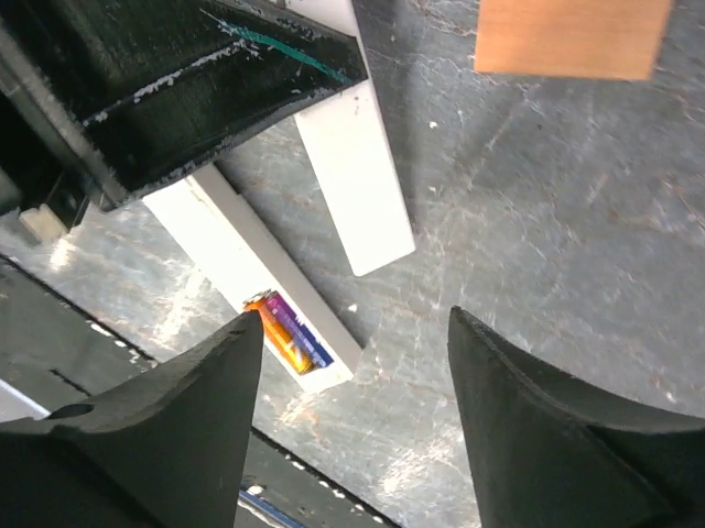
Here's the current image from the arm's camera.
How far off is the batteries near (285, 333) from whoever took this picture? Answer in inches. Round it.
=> 9
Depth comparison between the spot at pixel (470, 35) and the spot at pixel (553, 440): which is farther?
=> spot at pixel (470, 35)
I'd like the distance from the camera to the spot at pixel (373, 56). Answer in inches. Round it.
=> 7
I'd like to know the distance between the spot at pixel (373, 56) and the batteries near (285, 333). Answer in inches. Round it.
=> 5
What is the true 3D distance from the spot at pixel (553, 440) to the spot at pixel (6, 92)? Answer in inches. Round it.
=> 5
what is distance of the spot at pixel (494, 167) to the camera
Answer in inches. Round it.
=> 7
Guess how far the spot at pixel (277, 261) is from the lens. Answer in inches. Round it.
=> 9
